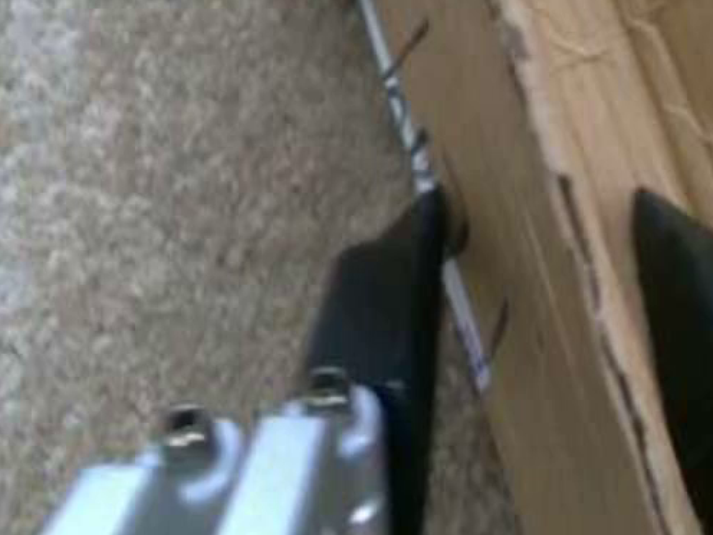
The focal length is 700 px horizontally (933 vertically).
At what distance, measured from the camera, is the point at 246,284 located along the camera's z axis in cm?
13.4

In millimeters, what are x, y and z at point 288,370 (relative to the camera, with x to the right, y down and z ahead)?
(-12, 14, 130)

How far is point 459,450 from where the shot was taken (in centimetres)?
12.6

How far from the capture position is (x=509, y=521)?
0.407 ft

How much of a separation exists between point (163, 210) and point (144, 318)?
0.051ft

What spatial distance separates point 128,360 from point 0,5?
0.203 feet

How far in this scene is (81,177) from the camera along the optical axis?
0.142m

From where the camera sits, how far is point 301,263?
133mm

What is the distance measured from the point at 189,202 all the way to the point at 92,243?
1.8 centimetres

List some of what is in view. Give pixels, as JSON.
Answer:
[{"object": "strip", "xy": [539, 166]}]

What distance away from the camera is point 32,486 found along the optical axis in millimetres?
133

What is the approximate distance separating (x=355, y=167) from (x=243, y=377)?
0.117 feet

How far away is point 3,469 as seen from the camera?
0.441ft

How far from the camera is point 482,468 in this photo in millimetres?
125

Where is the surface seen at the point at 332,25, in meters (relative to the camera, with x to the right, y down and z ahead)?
(-0.004, -0.037, 0.141)
